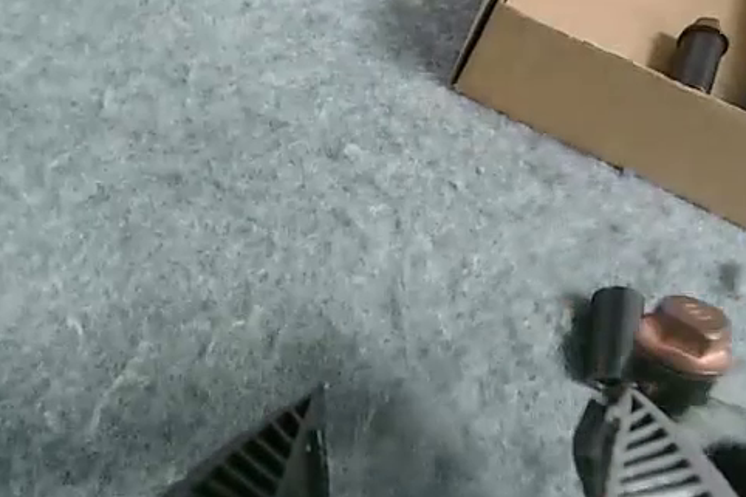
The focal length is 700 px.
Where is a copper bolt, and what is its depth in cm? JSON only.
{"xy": [689, 336], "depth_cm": 13.3}
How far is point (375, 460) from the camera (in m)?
0.217
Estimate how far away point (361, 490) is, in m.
0.213
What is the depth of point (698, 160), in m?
0.264
